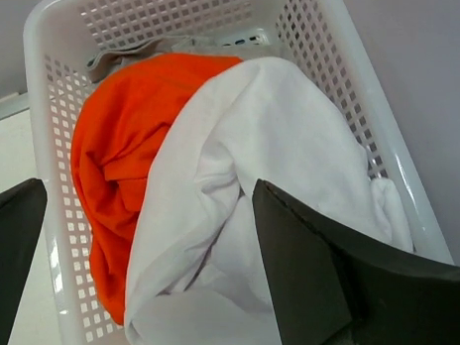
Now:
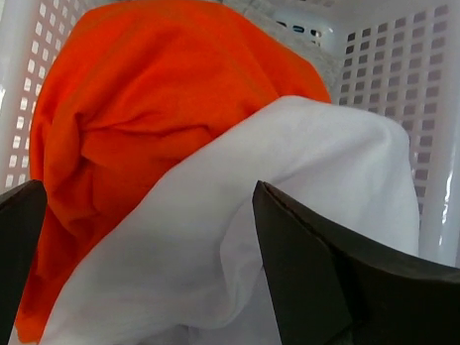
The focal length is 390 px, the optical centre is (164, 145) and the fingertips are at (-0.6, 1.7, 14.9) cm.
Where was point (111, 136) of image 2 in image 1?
[119, 160]
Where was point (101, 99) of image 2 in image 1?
[101, 140]
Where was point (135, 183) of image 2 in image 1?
[139, 179]
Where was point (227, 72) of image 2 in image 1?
[164, 87]
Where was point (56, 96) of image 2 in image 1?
[77, 155]
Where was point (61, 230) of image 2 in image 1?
[115, 236]
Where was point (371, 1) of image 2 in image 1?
out of view
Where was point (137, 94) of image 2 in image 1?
[122, 128]
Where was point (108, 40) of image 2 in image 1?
[95, 108]
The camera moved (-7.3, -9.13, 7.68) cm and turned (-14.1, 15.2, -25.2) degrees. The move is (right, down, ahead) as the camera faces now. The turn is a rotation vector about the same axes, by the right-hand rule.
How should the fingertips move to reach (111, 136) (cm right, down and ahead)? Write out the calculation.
In image 1: (119, 160)
Lens distortion: small
Corrected for the turn = (119, 160) rotated by (14.1, -15.2, 25.2) degrees = (28, 16)
Shift in y = 16 − 136 = -120 px
Pixels from centre = 16 − 145 = -129 px
Depth = (focal length × move down − pixels from centre × move ahead) / shift = (390 × (-9.13) − (-129) × 7.68) / (-120) = (-3560.7 − (-990.72)) / (-120) = -2569.98 / (-120) = 21.4 cm
Right of the camera = (x − centre x) × depth / focal length = (111 − 164) × 21.4 / 390 = -2.9 cm
Down from the camera = (y − centre y) × depth / focal length = (136 − 145) × 21.4 / 390 = -0.5 cm
Offset = (right, down, depth) − fingertips = (-2.9, -0.5, 21.4) − (-0.6, 1.7, 14.9) = (-2.3, -2.2, 6.5) cm
Would closing now pinch that exact spot? no
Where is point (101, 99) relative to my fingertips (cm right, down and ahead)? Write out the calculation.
In image 1: (101, 140)
Lens distortion: small
Corrected for the turn = (101, 140) rotated by (14.1, -15.2, 25.2) degrees = (17, -15)
Shift in y = -15 − 99 = -114 px
Pixels from centre = -15 − 145 = -160 px
Depth = (focal length × move down − pixels from centre × move ahead) / shift = (390 × (-9.13) − (-160) × 7.68) / (-114) = (-3560.7 − (-1228.8)) / (-114) = -2331.9 / (-114) = 20.5 cm
Right of the camera = (x − centre x) × depth / focal length = (101 − 164) × 20.5 / 390 = -3.3 cm
Down from the camera = (y − centre y) × depth / focal length = (99 − 145) × 20.5 / 390 = -2.4 cm
Offset = (right, down, depth) − fingertips = (-3.3, -2.4, 20.5) − (-0.6, 1.7, 14.9) = (-2.7, -4.1, 5.6) cm
Would closing now pinch that exact spot? no
